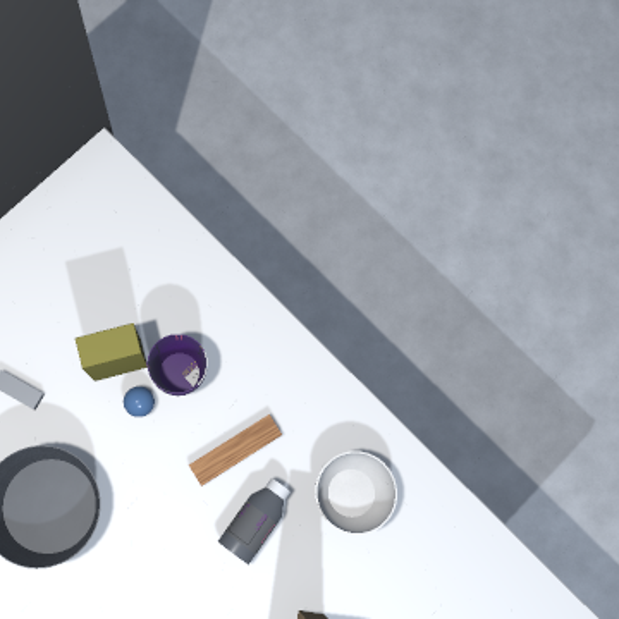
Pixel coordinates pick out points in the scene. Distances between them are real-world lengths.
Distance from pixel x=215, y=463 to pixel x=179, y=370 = 13.0 cm
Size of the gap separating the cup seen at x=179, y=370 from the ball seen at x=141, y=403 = 1.2 cm
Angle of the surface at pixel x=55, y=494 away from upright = 90°
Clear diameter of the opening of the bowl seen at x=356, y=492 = 9.7 cm
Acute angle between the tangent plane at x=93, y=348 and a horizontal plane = 0°
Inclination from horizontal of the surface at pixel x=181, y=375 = 0°
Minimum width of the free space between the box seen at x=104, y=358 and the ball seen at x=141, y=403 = 2.3 cm
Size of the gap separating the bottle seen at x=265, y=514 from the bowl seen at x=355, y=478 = 3.2 cm
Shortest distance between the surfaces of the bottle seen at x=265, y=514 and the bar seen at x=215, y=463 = 3.9 cm
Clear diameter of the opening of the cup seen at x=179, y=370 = 7.1 cm
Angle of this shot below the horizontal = 77°
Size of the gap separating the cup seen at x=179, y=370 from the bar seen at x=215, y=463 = 7.7 cm
